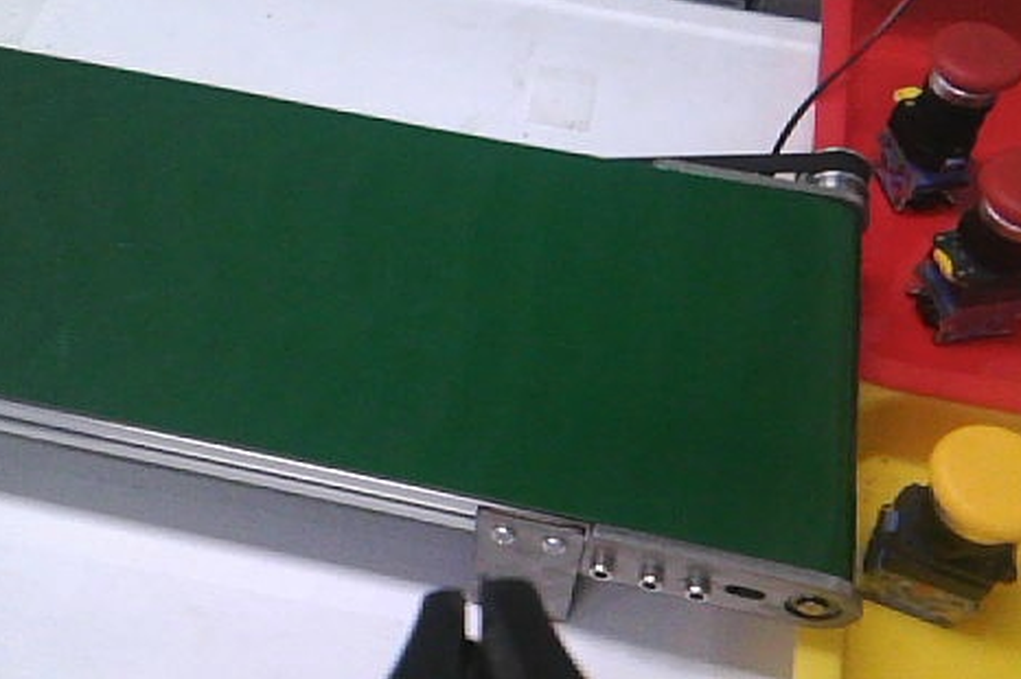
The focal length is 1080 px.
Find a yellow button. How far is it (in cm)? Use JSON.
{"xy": [995, 482], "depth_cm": 31.7}
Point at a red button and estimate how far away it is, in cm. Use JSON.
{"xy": [976, 55], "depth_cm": 42.2}
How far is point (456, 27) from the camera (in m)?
0.54
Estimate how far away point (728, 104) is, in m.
0.52
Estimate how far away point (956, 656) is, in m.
0.37
